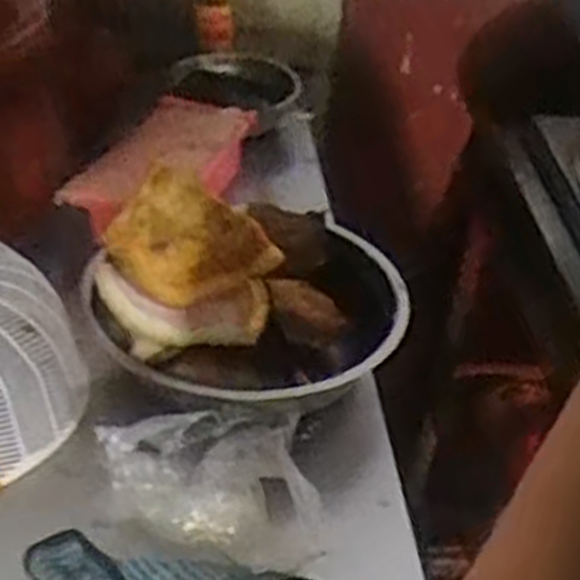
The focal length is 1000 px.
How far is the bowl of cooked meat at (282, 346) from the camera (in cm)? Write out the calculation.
Edge pixels: (92, 257), (401, 344)
Actual span ≈ 23.8 cm
Span in the image = sqrt((401 - 92)^2 + (344 - 257)^2) = 321 px
Depth = focal length * actual span / span in the image = 1000 * 23.8 / 321 = 74.1 cm
